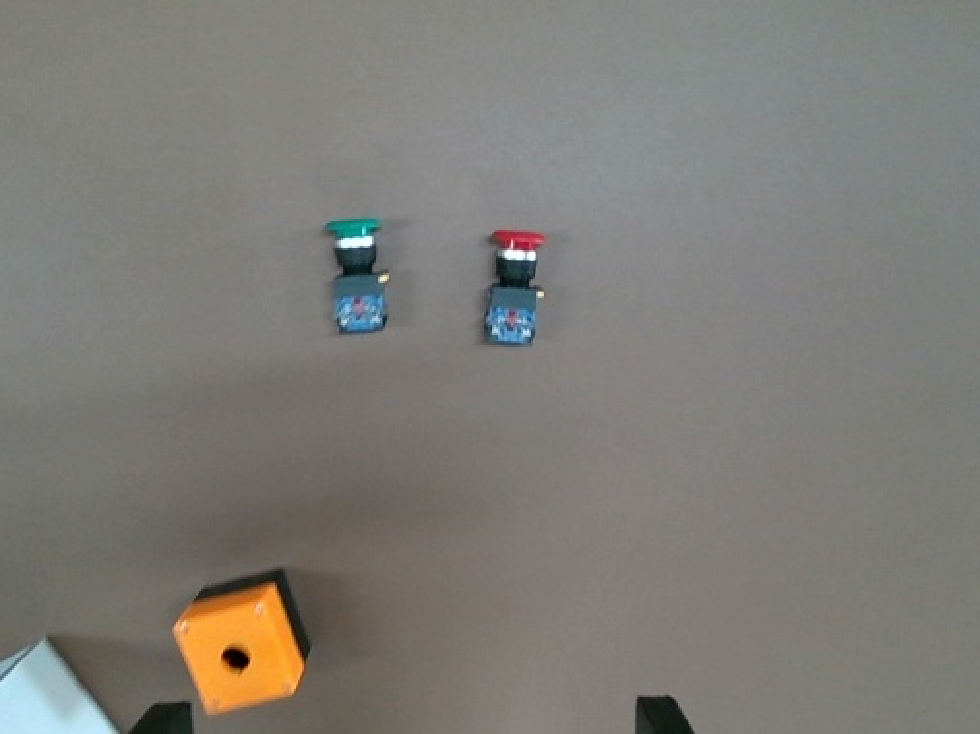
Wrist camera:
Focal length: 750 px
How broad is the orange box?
It's about 9.0 cm across.
